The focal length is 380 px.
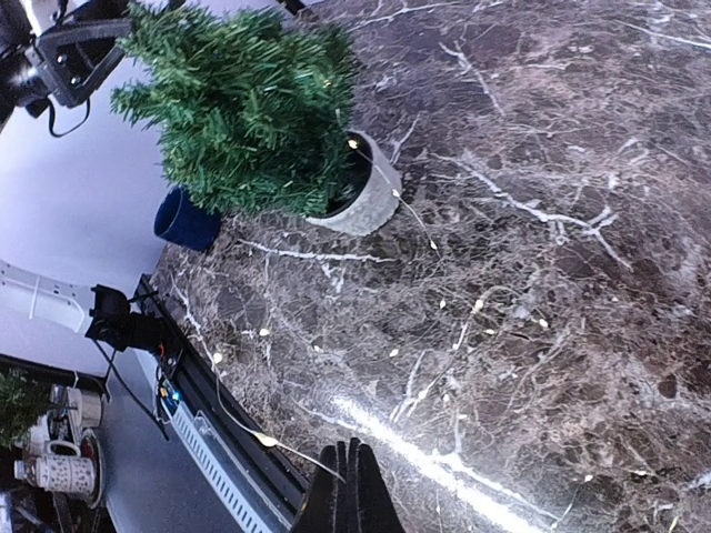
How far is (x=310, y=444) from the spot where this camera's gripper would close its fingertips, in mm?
304

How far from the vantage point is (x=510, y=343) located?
0.916 feet

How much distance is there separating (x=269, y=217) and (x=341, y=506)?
0.48 m

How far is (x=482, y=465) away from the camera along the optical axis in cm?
25.9

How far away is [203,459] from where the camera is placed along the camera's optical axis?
1.497 ft

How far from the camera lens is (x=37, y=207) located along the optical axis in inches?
22.65

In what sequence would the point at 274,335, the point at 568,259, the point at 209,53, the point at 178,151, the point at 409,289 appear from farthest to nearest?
the point at 274,335, the point at 409,289, the point at 568,259, the point at 178,151, the point at 209,53

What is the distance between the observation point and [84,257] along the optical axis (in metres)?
0.68

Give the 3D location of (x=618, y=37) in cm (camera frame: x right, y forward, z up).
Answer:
(28.6, 27.6, 24.1)

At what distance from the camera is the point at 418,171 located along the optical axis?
390mm

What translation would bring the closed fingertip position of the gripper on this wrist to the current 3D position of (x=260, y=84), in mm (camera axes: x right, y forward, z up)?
(-55, 130, 170)

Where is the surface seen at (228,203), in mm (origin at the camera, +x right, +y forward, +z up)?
(-89, 279, 48)

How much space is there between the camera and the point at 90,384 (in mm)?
723

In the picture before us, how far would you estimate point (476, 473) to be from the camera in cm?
26.0

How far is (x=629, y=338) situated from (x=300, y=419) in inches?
12.66

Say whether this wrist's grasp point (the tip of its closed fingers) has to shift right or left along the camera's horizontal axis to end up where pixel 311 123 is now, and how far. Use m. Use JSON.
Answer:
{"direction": "left", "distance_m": 0.024}

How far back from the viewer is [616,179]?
0.26 metres

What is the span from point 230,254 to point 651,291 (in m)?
0.53

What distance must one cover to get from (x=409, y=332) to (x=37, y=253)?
74.3 cm

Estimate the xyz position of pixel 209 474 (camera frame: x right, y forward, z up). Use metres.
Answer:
(-0.183, 0.440, -0.280)

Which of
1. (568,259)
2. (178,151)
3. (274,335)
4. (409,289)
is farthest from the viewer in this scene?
(274,335)

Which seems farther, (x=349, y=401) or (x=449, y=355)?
(x=349, y=401)

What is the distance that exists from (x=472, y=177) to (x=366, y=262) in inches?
5.48

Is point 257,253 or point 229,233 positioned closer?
point 257,253

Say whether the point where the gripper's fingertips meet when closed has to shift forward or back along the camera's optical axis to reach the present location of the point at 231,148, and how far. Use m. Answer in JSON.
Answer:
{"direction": "forward", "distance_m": 0.146}

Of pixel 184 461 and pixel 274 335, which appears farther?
pixel 184 461

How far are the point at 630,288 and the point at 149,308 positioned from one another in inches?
29.51
